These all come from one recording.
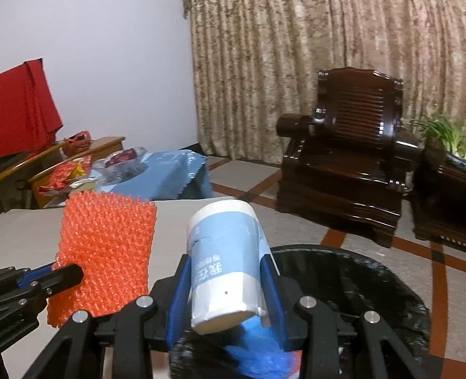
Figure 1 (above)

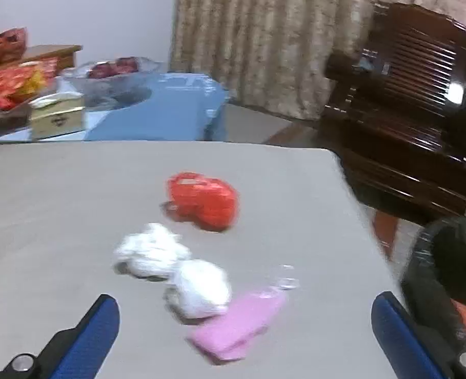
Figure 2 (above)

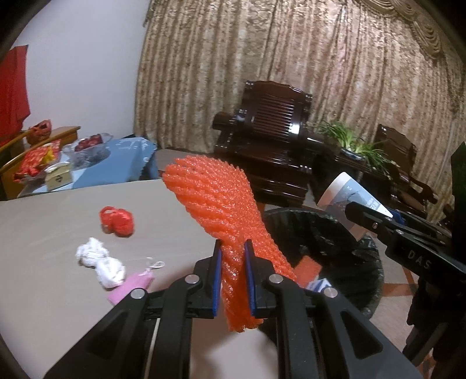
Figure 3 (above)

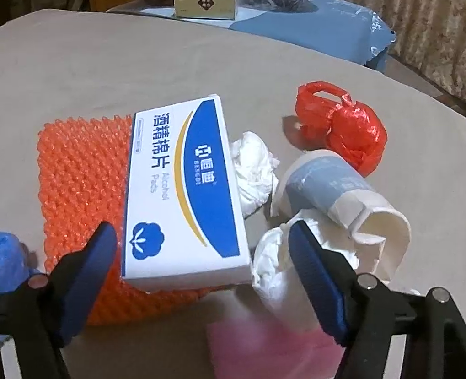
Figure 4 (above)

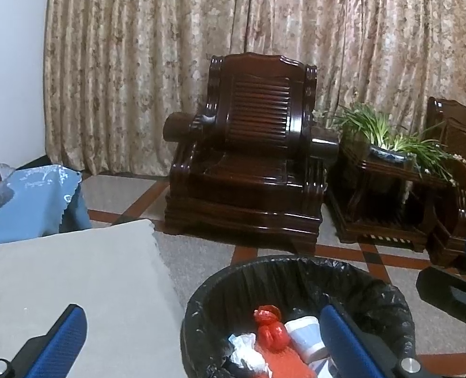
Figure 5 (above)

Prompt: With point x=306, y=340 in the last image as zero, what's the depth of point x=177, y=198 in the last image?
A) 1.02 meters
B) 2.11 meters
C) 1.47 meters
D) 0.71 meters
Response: A) 1.02 meters

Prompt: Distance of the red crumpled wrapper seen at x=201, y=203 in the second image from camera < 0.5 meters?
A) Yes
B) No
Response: A) Yes

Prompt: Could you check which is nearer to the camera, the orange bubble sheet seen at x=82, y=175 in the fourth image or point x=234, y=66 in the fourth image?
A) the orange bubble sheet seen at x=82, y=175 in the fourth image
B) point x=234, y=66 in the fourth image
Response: A) the orange bubble sheet seen at x=82, y=175 in the fourth image

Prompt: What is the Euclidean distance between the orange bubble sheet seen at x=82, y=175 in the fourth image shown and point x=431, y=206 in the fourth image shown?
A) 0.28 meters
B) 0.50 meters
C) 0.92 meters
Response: A) 0.28 meters

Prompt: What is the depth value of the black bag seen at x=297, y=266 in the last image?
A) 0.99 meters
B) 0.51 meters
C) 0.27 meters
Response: B) 0.51 meters

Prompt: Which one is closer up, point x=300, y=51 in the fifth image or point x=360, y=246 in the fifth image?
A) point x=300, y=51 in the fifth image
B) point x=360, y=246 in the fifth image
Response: B) point x=360, y=246 in the fifth image

